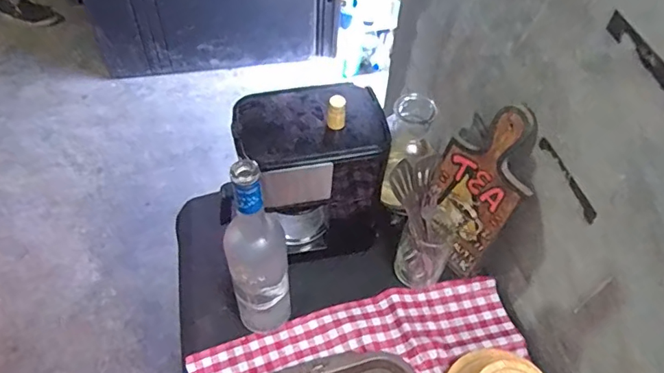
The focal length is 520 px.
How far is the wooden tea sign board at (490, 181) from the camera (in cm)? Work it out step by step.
Opposite edges: (522, 105), (458, 275)
Real span ≈ 27.1 cm
Span in the image = sqrt((522 - 458)^2 + (275 - 105)^2) = 182 px
Distance from the camera = focal length * real span / span in the image = 520 * 27.1 / 182 = 77.4 cm
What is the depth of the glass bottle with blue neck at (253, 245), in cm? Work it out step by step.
Opposite edges: (242, 159), (267, 332)
Real span ≈ 21.9 cm
Span in the image = sqrt((267 - 242)^2 + (332 - 159)^2) = 175 px
Distance from the camera = focal length * real span / span in the image = 520 * 21.9 / 175 = 65.1 cm
